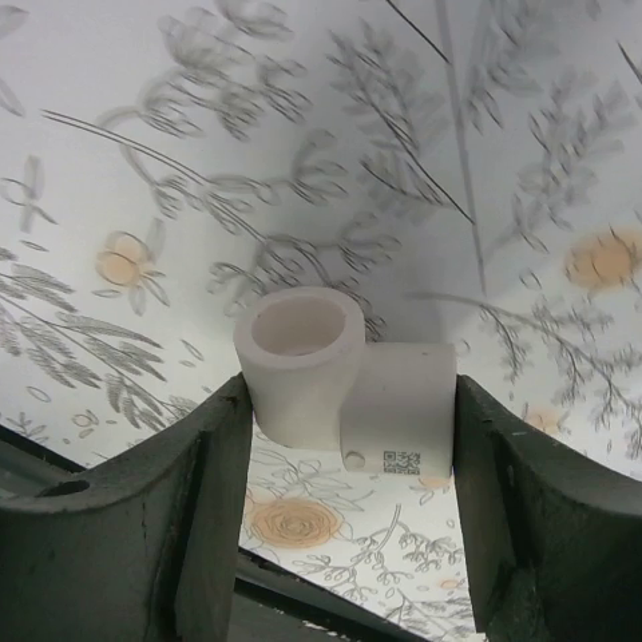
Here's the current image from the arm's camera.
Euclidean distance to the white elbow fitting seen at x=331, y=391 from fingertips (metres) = 0.024
